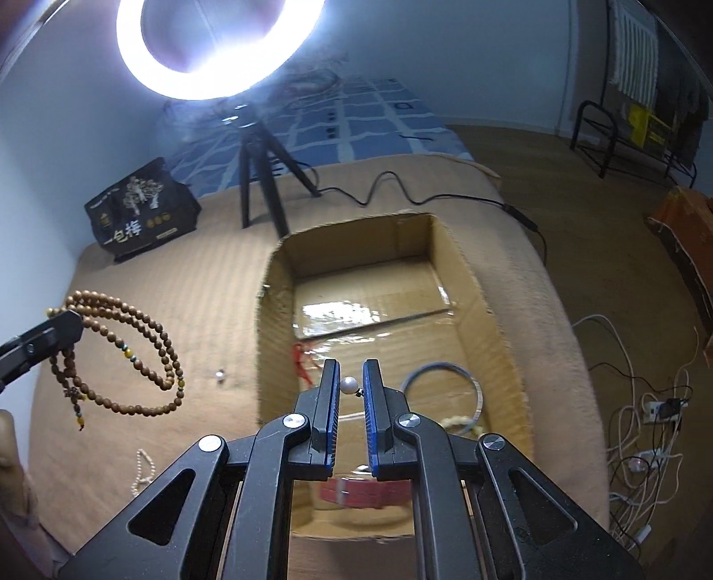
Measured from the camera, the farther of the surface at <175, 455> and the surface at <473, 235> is the surface at <473, 235>.
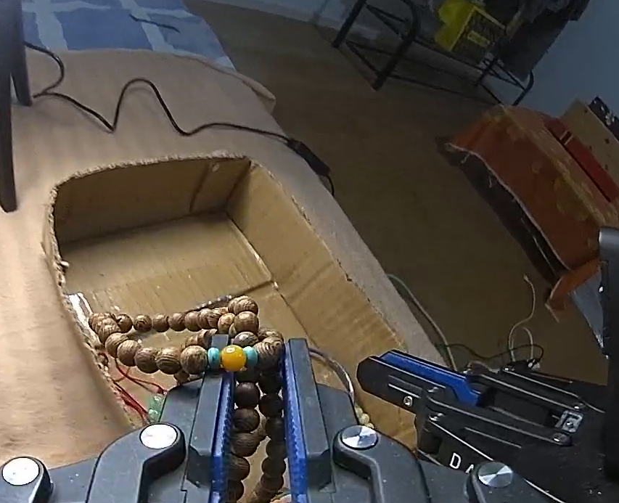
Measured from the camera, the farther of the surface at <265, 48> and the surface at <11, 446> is the surface at <265, 48>.
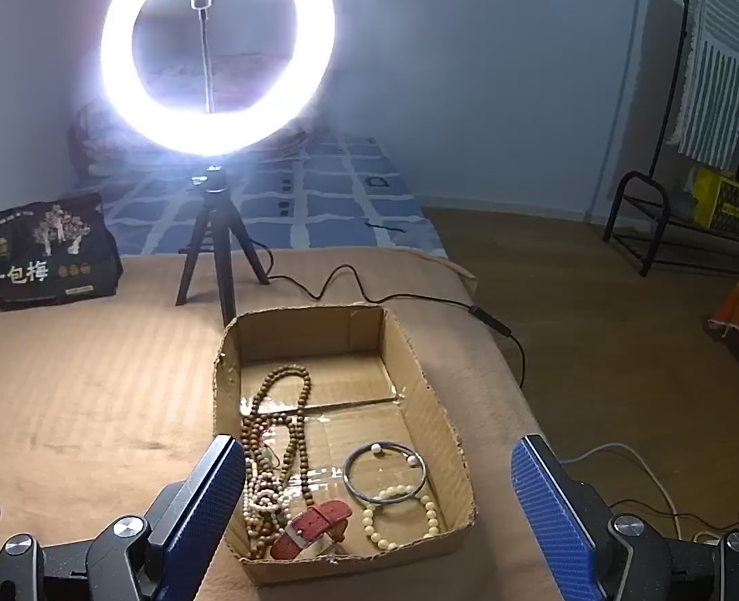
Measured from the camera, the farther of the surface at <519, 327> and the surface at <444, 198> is the surface at <444, 198>.
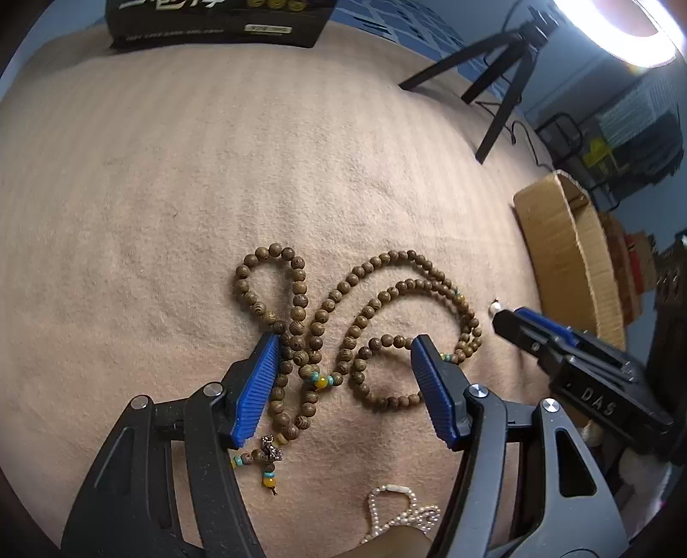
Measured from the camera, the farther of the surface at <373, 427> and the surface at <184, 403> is the surface at <373, 427>.
